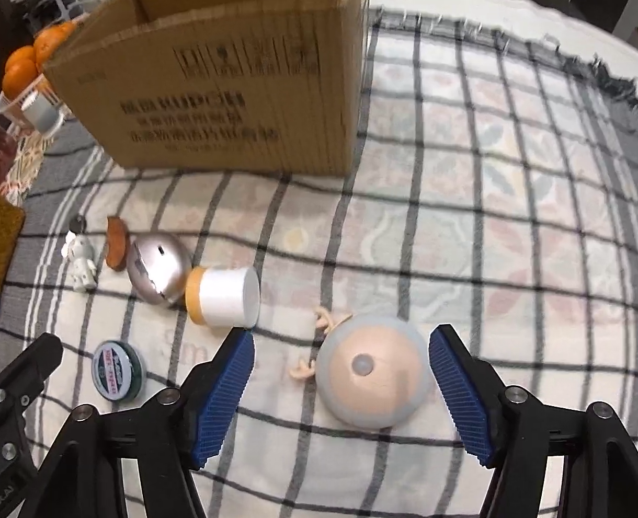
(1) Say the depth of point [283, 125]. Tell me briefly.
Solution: 0.193 m or so.
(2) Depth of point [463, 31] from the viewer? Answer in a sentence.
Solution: I'd estimate 0.317 m.
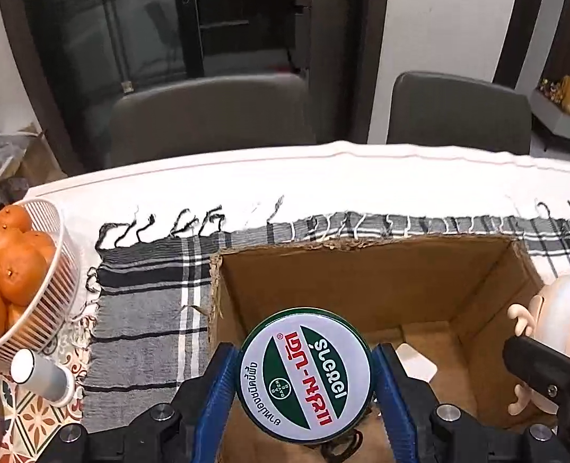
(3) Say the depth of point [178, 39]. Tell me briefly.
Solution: 1.165 m or so.
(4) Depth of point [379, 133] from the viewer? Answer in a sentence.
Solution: I'd estimate 1.468 m.
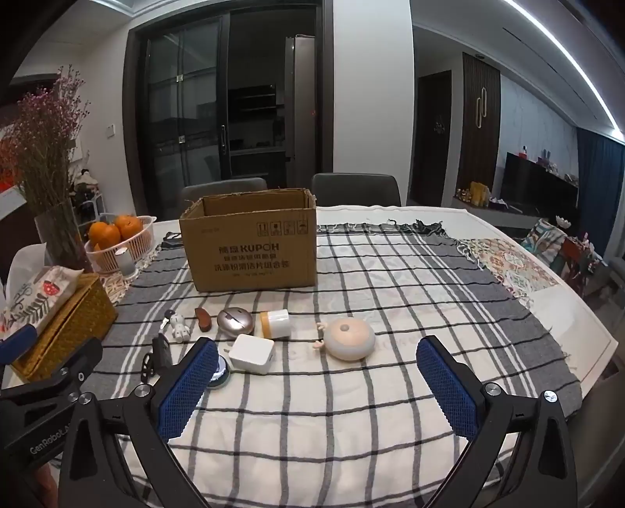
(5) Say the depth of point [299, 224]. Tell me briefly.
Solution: 0.374 m or so.
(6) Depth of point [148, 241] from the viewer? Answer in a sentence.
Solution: I'd estimate 0.572 m.
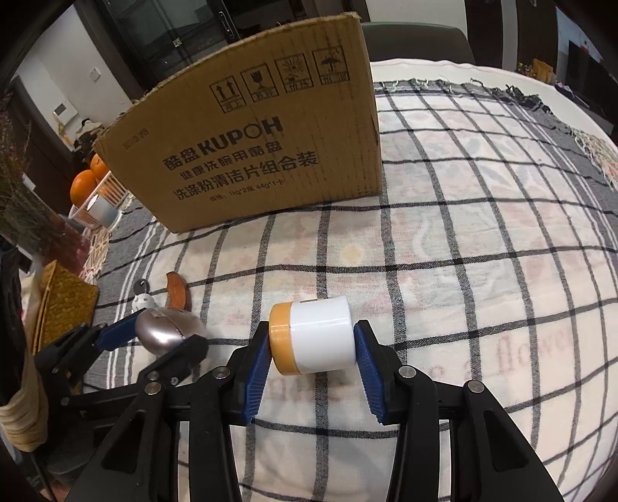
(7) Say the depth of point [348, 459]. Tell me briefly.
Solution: 0.112 m or so.
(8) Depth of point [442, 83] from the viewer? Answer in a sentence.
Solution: I'd estimate 0.292 m.
